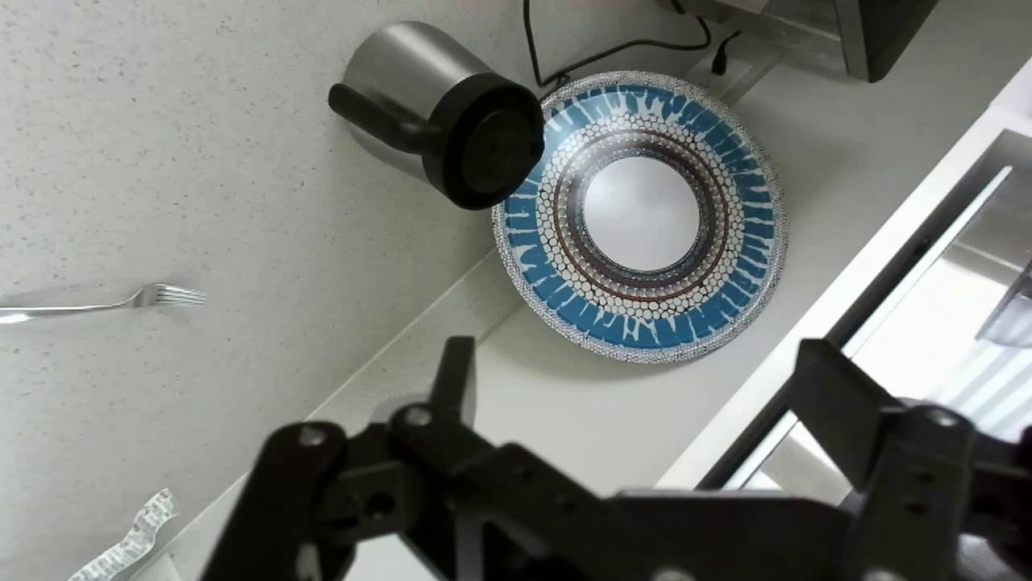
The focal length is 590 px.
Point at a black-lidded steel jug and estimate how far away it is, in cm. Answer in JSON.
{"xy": [443, 106], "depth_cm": 54.1}
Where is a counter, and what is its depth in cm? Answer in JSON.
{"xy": [210, 194], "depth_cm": 59.0}
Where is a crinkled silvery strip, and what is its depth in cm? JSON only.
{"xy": [135, 539], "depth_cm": 72.3}
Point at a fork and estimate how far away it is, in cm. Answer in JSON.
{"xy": [106, 307], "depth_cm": 57.3}
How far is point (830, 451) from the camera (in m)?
0.14
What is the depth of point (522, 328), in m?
0.88
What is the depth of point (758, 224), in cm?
85.4
